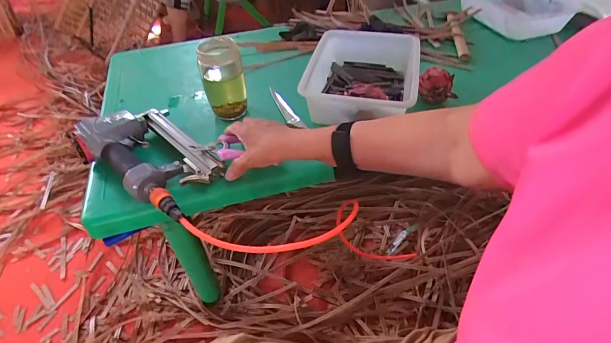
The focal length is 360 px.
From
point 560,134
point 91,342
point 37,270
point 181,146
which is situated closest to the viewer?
point 560,134

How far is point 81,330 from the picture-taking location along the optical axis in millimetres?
906

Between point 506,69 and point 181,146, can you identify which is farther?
point 506,69

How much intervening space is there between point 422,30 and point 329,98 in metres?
0.58

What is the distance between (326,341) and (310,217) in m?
0.38

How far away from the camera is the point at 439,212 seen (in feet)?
3.74

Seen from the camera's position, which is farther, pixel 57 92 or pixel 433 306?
pixel 57 92

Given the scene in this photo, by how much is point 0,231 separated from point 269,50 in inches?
40.73

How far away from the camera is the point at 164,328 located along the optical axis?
0.91 metres

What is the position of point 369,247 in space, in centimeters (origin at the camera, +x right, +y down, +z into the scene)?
(19.3, 23.0, 107.3)

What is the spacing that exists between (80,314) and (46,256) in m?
0.26

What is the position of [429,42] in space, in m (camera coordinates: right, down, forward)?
(0.330, -0.344, 0.949)

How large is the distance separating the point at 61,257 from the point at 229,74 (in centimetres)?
83.5

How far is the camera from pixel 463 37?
3.037 feet

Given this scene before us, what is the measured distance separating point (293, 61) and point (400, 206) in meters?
0.58

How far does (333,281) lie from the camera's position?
0.99 metres

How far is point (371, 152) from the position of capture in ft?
1.47

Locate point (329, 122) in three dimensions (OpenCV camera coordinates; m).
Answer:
(0.046, -0.095, 0.685)

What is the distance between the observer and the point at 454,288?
0.92 m

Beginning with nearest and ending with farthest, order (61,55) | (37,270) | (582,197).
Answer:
1. (582,197)
2. (37,270)
3. (61,55)

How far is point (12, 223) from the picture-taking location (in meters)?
1.17

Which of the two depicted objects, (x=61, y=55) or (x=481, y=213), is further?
(x=61, y=55)

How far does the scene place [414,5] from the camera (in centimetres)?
121.7
